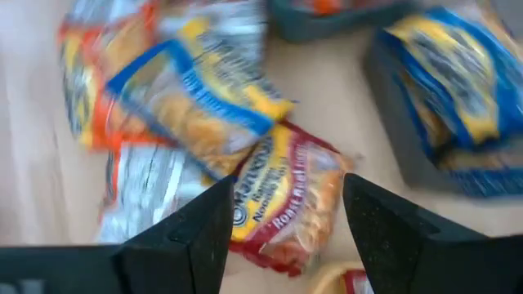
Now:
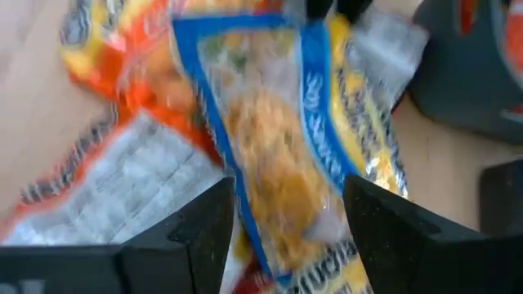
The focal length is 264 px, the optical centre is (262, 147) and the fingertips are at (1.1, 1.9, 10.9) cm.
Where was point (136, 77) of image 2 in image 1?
[112, 128]
